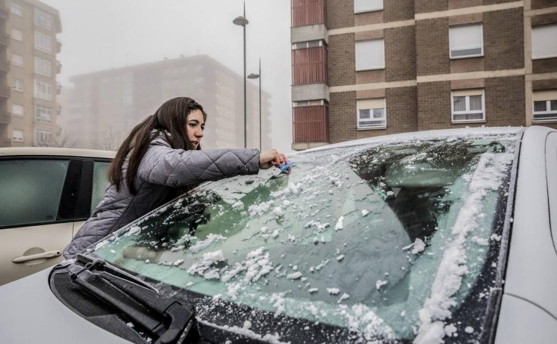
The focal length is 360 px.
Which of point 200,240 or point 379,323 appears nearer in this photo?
point 379,323

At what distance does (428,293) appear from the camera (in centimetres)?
74

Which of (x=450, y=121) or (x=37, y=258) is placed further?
(x=450, y=121)

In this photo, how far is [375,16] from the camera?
54.3 feet

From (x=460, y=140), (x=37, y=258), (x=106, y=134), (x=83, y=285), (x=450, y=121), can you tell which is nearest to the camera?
(x=83, y=285)

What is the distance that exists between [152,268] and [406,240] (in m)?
0.80

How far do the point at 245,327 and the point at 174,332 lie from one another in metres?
0.15

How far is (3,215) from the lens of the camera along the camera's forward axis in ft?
8.28

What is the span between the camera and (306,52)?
1697cm

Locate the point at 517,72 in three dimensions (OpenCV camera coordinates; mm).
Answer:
(9639, -3994, 14391)

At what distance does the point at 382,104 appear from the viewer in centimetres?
1636

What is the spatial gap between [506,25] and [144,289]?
17.7 meters

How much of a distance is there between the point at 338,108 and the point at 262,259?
16501 mm

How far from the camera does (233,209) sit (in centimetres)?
142

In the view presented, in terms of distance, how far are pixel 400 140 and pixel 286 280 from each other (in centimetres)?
93

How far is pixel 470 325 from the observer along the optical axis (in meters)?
0.65

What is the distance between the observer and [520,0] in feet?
46.7

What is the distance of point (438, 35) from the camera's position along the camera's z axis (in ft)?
49.5

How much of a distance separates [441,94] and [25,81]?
161 ft

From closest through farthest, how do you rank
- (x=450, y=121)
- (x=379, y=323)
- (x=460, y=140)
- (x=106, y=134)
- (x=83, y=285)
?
(x=379, y=323) → (x=83, y=285) → (x=460, y=140) → (x=450, y=121) → (x=106, y=134)

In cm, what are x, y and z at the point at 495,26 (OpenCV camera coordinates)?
(888, -595, 1459)

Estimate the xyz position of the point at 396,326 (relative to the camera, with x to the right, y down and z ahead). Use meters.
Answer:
(0.23, 0.30, 0.70)

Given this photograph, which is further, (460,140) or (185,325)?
(460,140)
